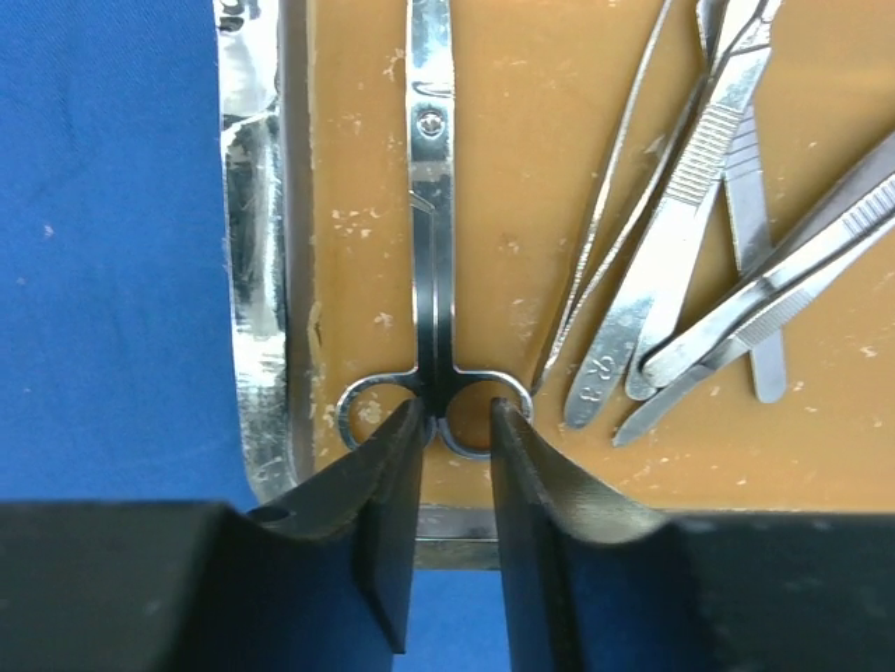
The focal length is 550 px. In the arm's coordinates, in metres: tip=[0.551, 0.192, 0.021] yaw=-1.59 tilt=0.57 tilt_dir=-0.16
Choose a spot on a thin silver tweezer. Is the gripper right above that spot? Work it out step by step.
Thin silver tweezer: at (864, 223)
Spot straight below the gripper: (453, 411)
Gap right in the image ≈ 0.100 m
Gap up in the image ≈ 0.050 m
Image right, in the arm's axes = (cos(yaw), sin(yaw)) = (cos(-1.59), sin(-1.59)) = (-0.019, -1.000)
Image up, in the arm's axes = (-sin(yaw), cos(yaw)) = (1.000, -0.019)
Move = gap right × image right + gap up × image up = 0.100 × (-0.019, -1.000) + 0.050 × (1.000, -0.019) = (0.048, -0.101) m
Target = tip + move = (0.551, 0.192) + (0.048, -0.101) = (0.599, 0.091) m
Distance to move = √(0.048² + (-0.101)²) = 0.112 m
Lined up (within 0.02 m)? 0.112 ≥ 0.02, so no
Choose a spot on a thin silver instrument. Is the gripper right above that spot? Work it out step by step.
Thin silver instrument: at (669, 245)
Spot straight below the gripper: (453, 411)
Gap right in the image ≈ 0.052 m
Gap up in the image ≈ 0.044 m
Image right, in the arm's axes = (cos(yaw), sin(yaw)) = (cos(-1.59), sin(-1.59)) = (-0.019, -1.000)
Image up, in the arm's axes = (-sin(yaw), cos(yaw)) = (1.000, -0.019)
Move = gap right × image right + gap up × image up = 0.052 × (-0.019, -1.000) + 0.044 × (1.000, -0.019) = (0.043, -0.053) m
Target = tip + move = (0.551, 0.192) + (0.043, -0.053) = (0.594, 0.139) m
Distance to move = √(0.043² + (-0.053)²) = 0.068 m
Lined up (within 0.02 m)? 0.068 ≥ 0.02, so no
